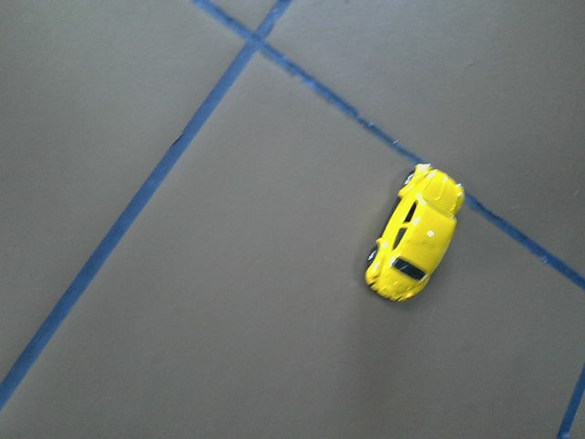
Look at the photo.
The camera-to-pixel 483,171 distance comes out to 37.0 cm.
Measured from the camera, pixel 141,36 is 31.3 cm away.
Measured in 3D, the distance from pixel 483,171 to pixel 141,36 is 29.8 cm.
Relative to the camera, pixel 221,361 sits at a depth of 30.1 cm.
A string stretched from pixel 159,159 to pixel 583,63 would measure 40.8 cm.
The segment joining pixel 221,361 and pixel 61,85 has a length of 22.4 cm.
